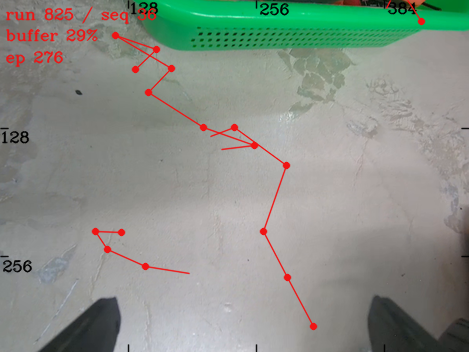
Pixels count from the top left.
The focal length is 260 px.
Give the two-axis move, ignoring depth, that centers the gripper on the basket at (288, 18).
right: 0.026m; up: 0.089m
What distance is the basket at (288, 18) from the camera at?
0.171m
